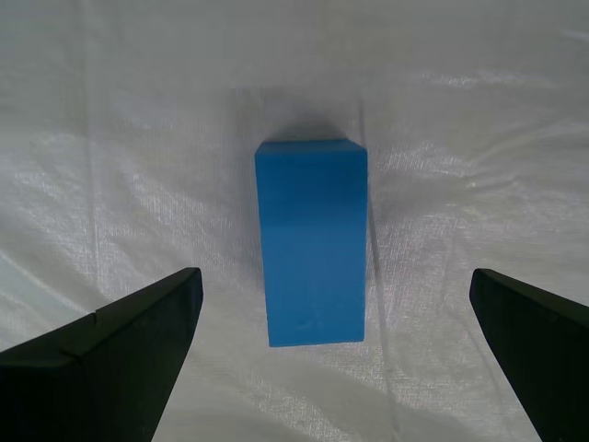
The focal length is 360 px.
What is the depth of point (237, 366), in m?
0.20
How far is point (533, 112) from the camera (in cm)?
16.2
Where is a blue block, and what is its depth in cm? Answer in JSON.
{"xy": [311, 181], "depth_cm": 12.9}
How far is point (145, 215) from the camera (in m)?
0.17
